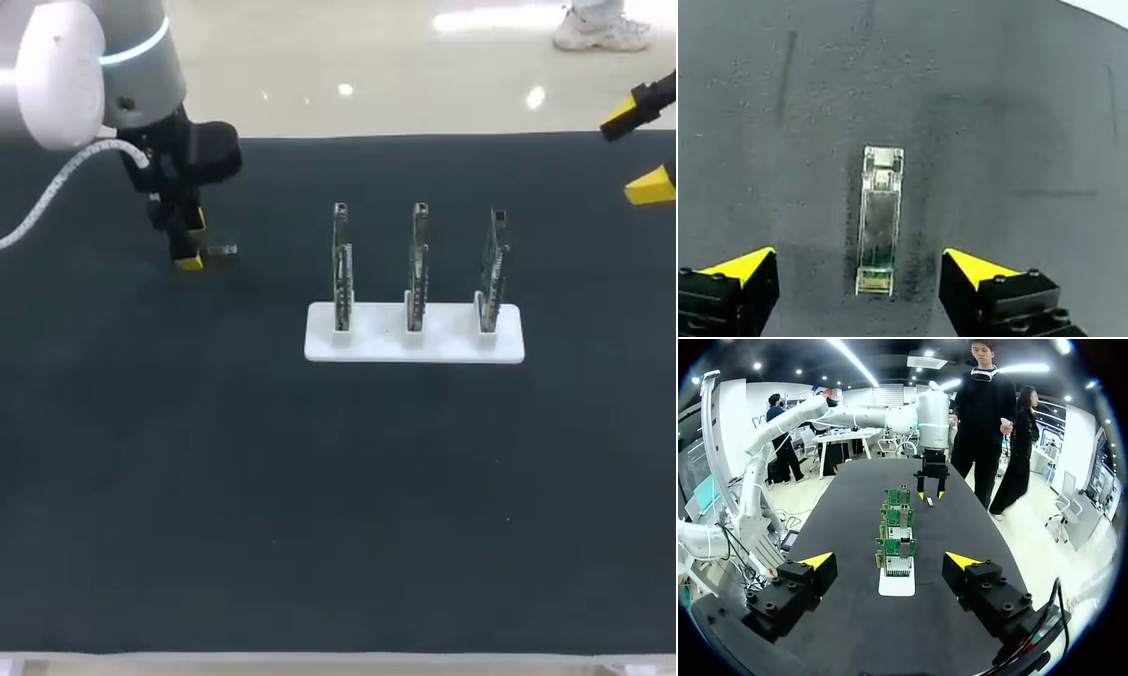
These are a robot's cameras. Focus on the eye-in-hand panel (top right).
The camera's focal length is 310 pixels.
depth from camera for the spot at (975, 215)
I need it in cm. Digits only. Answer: 12.3
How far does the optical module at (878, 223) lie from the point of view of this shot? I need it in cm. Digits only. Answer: 11.5
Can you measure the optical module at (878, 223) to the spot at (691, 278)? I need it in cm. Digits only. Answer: 7.0
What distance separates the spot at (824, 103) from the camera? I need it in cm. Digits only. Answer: 11.6
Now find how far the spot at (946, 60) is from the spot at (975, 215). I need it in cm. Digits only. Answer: 6.6
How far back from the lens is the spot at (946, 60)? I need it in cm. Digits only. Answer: 12.3
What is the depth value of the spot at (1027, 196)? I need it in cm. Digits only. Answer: 12.6
